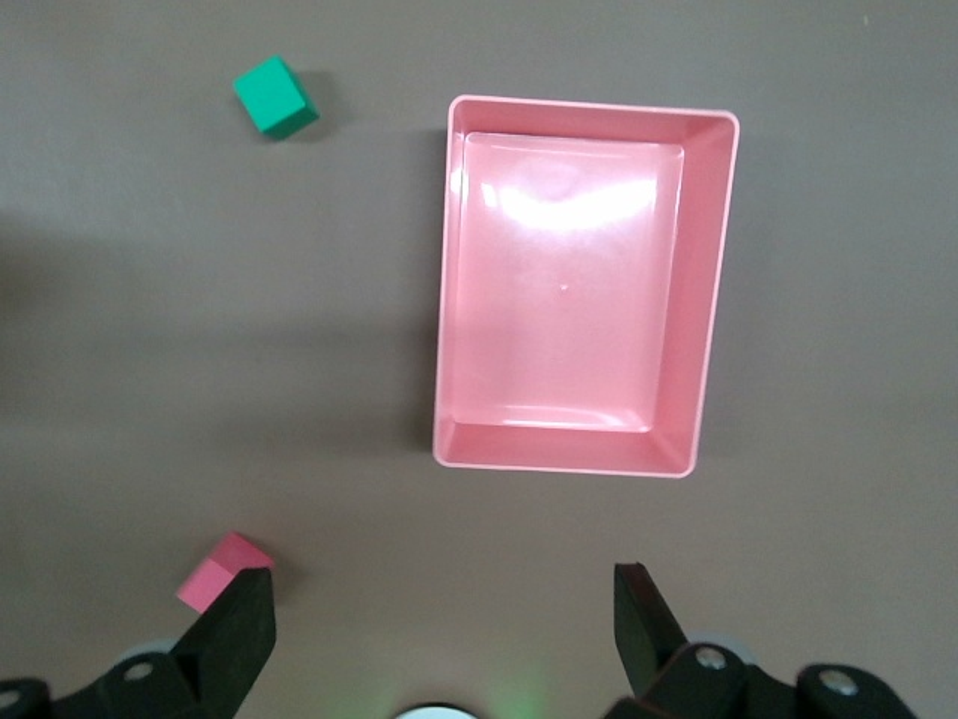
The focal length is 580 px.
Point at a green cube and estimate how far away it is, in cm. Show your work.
Position in the image: (274, 98)
Edges: (250, 115), (300, 84)
Span in the image = sqrt((300 - 250)**2 + (115 - 84)**2) = 59 px
Actual span ~ 5.3 cm
Depth = focal length * actual span / span in the image = 580 * 5.3 / 59 = 52.1 cm
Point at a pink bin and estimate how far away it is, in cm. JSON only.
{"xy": [587, 210], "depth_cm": 58.0}
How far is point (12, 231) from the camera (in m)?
0.583
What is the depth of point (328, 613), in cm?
67.7
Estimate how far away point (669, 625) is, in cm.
11.7
